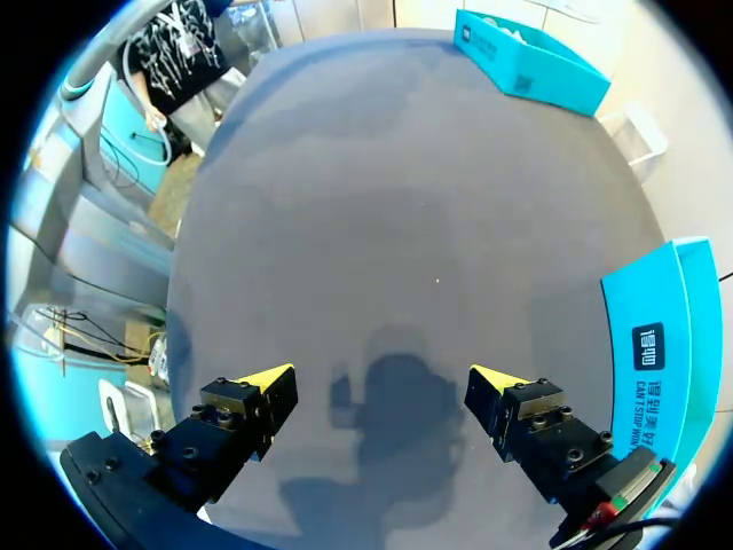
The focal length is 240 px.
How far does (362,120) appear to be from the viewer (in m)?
0.329

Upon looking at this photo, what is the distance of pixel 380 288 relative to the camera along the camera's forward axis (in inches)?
9.98

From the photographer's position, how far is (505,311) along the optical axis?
23.7 cm

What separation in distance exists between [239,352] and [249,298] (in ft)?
0.220

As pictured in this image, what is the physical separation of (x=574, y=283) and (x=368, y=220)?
0.275 meters

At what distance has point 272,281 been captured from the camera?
0.264m

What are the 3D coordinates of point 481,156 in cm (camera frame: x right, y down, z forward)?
(14.3, -18.2, 29.5)

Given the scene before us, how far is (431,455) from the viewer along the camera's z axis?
20.2cm

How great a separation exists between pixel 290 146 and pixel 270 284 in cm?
23.2

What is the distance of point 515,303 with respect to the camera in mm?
238

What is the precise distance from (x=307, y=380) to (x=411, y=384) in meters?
0.109

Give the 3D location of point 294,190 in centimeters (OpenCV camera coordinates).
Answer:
(-12.0, -12.4, 29.7)

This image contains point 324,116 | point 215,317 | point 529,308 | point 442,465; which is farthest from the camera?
point 324,116

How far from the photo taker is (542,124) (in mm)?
317

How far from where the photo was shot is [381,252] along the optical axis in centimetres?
26.4

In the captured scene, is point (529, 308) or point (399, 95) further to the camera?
point (399, 95)

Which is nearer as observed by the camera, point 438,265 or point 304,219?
point 438,265

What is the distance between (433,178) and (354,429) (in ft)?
1.018

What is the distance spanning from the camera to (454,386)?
0.725ft

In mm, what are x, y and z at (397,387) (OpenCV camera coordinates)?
(15, 106, 225)

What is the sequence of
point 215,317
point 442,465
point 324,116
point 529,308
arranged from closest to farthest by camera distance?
point 442,465 < point 529,308 < point 215,317 < point 324,116

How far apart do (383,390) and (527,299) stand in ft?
0.612

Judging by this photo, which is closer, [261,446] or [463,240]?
[261,446]
